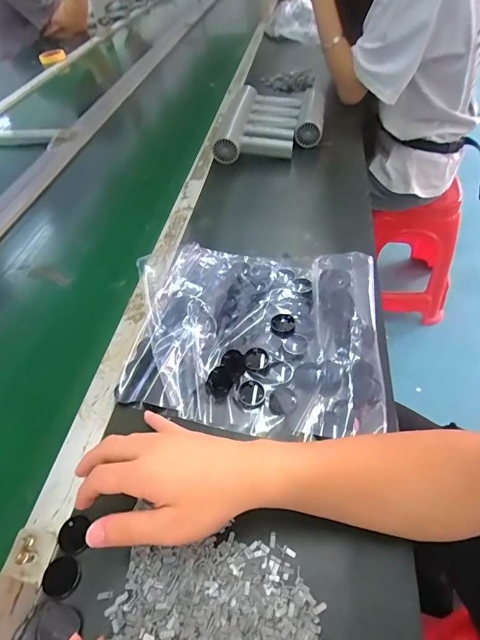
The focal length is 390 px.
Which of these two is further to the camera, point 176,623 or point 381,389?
point 381,389

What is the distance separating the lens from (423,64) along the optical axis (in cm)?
80.2

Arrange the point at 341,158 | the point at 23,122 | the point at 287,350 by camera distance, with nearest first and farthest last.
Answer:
1. the point at 287,350
2. the point at 341,158
3. the point at 23,122

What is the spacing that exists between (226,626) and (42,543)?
0.176 metres

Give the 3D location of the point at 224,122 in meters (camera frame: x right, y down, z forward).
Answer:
(-0.035, -0.436, 0.854)

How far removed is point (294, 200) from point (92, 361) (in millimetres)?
456

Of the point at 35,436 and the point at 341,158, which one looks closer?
the point at 35,436

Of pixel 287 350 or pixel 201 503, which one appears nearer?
pixel 201 503

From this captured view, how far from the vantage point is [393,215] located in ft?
3.546

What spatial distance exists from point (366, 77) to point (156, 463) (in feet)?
2.978

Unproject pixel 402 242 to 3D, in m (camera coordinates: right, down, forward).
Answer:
(0.620, -0.294, 1.475)

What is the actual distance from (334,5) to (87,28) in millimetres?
1501

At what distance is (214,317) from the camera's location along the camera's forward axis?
1.675 feet

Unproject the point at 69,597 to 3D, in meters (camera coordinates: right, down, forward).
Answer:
(-0.141, 0.229, 0.319)

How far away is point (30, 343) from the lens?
56.2 centimetres

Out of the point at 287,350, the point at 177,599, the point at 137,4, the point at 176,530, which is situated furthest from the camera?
the point at 137,4

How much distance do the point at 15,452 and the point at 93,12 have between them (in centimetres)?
197.8

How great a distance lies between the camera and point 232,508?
290 millimetres

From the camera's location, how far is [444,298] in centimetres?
125.6

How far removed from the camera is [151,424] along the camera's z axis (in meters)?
0.396

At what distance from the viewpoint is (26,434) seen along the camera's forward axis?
21.23 inches

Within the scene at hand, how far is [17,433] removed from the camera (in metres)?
0.534

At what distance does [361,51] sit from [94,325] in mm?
779
